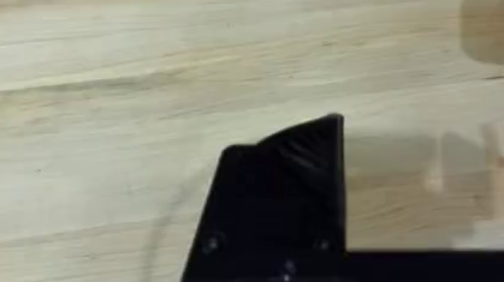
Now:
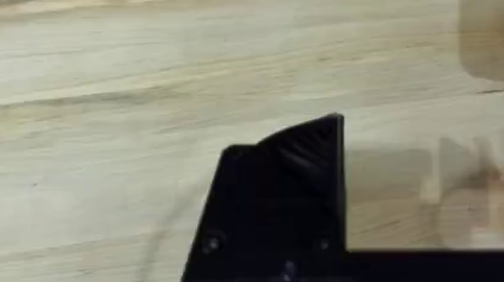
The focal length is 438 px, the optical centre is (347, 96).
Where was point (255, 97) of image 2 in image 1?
[259, 83]
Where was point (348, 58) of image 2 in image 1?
[352, 43]
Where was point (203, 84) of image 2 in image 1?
[207, 70]
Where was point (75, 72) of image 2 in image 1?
[77, 58]
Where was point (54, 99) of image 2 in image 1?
[57, 84]
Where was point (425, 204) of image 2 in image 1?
[428, 193]
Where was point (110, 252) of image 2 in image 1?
[115, 237]
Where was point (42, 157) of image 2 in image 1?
[46, 143]
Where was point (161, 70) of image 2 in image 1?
[164, 55]
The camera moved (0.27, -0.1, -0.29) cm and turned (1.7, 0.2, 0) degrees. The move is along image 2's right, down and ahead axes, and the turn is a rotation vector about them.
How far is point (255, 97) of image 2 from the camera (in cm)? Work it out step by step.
Match in image 1: (259, 83)
Lens distortion: small
Without the rotation = (259, 83) rotated by (-1.7, -0.2, 0) degrees = (257, 96)
Shift in x = 257 - 255 = 2 px, too small to triangulate
Depth by eye ≈ 44.0 cm
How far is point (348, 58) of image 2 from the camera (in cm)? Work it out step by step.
Match in image 1: (352, 43)
Lens distortion: small
Without the rotation = (352, 43) rotated by (-1.7, -0.2, 0) degrees = (350, 56)
Shift in x = 350 - 348 = 2 px, too small to triangulate
Depth by eye ≈ 45.7 cm
